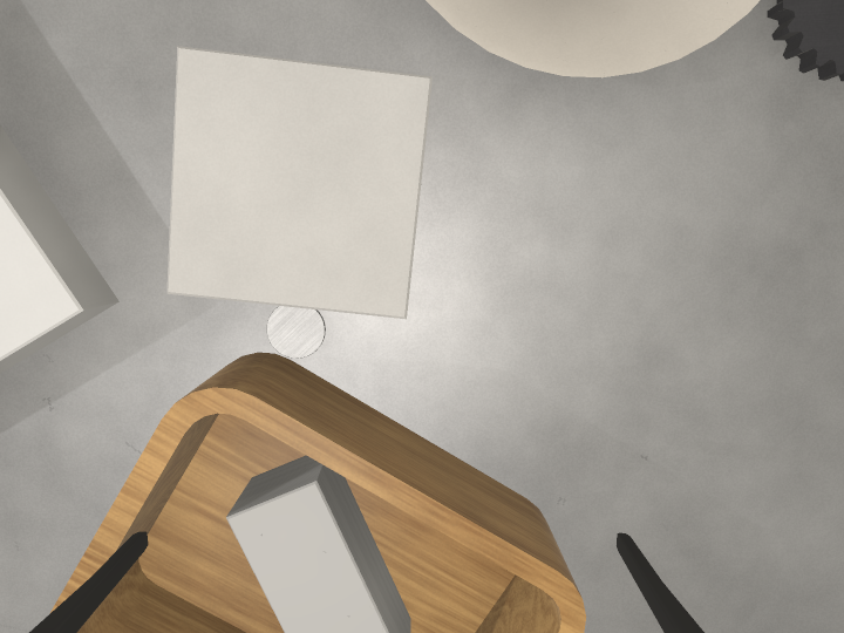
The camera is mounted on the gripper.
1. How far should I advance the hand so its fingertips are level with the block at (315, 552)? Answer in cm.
5.6 cm
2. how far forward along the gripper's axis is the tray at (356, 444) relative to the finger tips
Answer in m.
0.051 m
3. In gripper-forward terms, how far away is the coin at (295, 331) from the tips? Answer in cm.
9.0 cm
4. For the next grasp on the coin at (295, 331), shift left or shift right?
left
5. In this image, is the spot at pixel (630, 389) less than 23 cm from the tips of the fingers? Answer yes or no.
yes
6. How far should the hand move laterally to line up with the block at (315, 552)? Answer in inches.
left: 1.0 in
